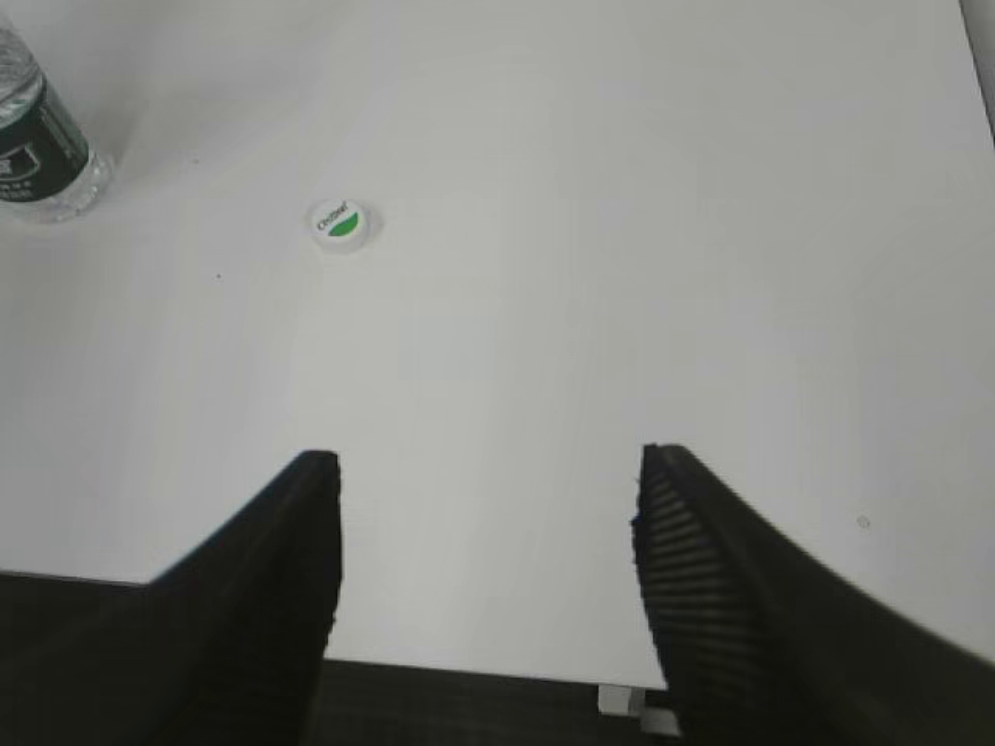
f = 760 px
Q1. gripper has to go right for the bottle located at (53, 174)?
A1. no

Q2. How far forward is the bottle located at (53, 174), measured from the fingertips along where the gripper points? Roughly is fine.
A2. Still 30 centimetres.

